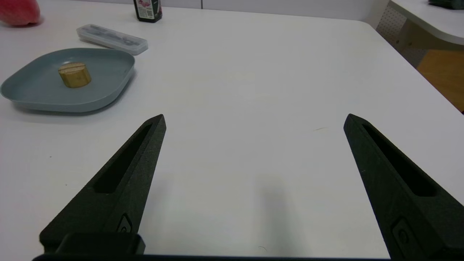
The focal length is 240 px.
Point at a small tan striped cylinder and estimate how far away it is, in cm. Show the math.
Location: (74, 74)
Edges: (69, 62), (79, 87)
Apparent span = sqrt((79 - 69)^2 + (87 - 62)^2) = 27 px
True span ≈ 3.4 cm
Distance from the camera = focal length * true span / apparent span = 240 * 3.4 / 27 = 30.2 cm
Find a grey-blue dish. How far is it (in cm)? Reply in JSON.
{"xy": [105, 68], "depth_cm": 33.9}
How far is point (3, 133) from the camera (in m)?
0.25
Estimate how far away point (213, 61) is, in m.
0.38
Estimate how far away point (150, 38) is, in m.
0.44
